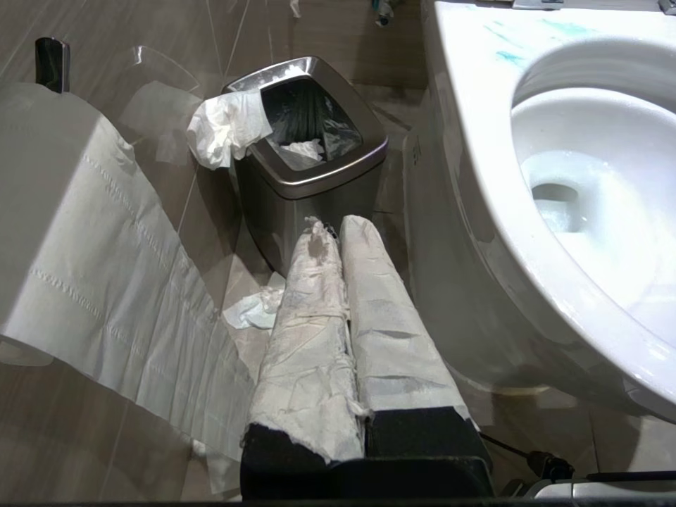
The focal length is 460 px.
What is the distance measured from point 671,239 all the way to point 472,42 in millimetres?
335

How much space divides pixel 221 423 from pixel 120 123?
0.970 feet

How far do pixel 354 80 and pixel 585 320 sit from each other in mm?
960

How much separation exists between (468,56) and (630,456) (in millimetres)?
656

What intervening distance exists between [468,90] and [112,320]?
439 mm

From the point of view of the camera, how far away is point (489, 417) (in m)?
0.768

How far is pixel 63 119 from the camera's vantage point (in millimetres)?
180

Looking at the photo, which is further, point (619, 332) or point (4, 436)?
point (619, 332)

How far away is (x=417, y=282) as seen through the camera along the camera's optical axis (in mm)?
851

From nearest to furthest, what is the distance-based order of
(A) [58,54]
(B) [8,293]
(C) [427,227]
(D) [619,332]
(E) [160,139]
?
1. (B) [8,293]
2. (A) [58,54]
3. (D) [619,332]
4. (E) [160,139]
5. (C) [427,227]

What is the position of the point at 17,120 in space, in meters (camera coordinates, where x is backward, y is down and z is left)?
(-0.170, -0.052, 0.126)

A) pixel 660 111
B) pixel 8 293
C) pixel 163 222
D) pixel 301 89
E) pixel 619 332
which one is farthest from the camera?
pixel 301 89

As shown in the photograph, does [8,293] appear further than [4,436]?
No

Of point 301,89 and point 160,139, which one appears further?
point 301,89

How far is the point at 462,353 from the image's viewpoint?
78.4 cm

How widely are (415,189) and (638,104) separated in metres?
0.378

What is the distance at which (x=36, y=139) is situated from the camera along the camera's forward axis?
0.558 feet

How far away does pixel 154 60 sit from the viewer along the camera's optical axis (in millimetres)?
466

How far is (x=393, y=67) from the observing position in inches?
46.45

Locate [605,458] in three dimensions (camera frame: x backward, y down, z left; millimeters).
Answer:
(-750, 319, -413)

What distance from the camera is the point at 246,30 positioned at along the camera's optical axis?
2.624 feet

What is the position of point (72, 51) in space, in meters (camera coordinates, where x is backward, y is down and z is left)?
(-0.328, -0.152, 0.198)

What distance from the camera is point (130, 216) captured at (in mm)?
217
